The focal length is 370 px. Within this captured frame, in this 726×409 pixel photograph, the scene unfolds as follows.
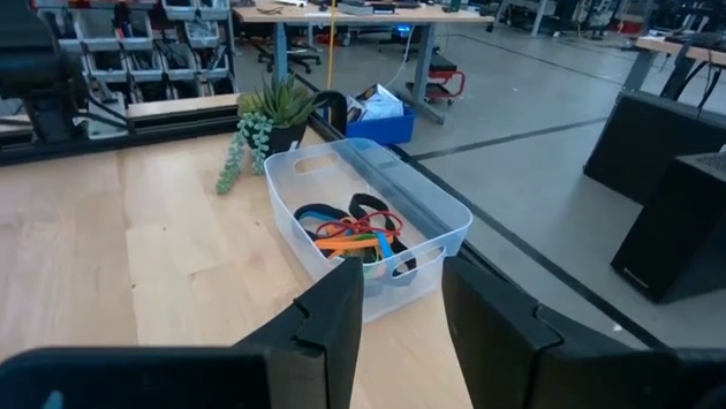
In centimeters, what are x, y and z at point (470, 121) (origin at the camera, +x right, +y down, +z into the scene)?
(85.7, -65.9, 296.6)

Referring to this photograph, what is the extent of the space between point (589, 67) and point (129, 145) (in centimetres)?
538.5

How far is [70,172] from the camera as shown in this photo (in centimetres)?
49.5

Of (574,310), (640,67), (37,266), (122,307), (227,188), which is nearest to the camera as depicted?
(122,307)

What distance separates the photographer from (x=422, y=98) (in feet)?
9.835

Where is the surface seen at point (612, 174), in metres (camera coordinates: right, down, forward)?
(1.483, -0.178, 2.195)

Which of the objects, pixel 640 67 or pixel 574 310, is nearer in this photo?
pixel 574 310

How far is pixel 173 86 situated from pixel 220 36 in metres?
0.373

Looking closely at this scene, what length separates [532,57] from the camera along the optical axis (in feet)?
16.107

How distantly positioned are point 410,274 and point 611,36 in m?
7.641

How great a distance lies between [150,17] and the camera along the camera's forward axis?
1.856 m

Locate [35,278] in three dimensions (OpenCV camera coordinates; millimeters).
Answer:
(-304, 68, 344)

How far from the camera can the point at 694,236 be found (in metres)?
1.310

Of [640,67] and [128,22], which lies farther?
[640,67]

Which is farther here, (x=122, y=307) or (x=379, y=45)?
(x=379, y=45)

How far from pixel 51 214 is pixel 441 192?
43.5cm

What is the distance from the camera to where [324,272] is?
12.71 inches

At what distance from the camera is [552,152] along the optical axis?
258.9 cm

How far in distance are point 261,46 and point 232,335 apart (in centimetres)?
397.7

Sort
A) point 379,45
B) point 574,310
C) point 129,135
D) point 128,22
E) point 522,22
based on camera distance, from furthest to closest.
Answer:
1. point 522,22
2. point 379,45
3. point 128,22
4. point 574,310
5. point 129,135

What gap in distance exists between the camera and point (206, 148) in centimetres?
57.6

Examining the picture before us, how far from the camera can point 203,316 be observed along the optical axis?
1.058ft

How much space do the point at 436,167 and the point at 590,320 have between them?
47.56 inches
